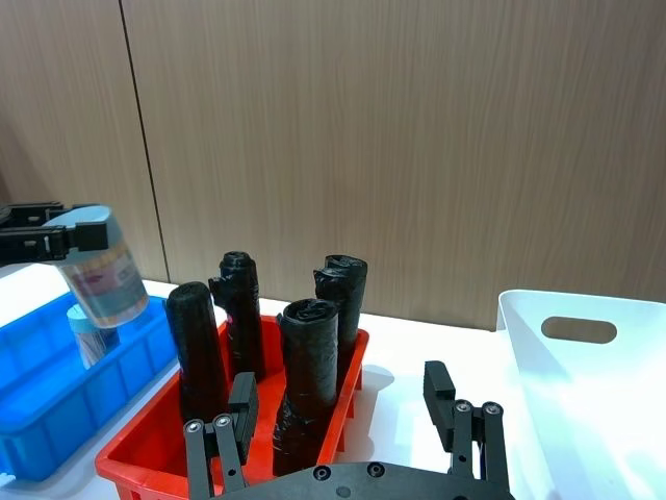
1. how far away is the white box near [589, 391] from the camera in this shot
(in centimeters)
roughly 47.2 centimeters
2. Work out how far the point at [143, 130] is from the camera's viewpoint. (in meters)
roughly 0.664 meters
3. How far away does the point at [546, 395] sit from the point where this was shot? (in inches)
roughly 18.6 inches
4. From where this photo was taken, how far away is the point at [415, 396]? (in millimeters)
roughly 478 millimeters
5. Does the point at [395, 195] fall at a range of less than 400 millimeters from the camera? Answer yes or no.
no
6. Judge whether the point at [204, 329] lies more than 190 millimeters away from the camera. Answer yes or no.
yes
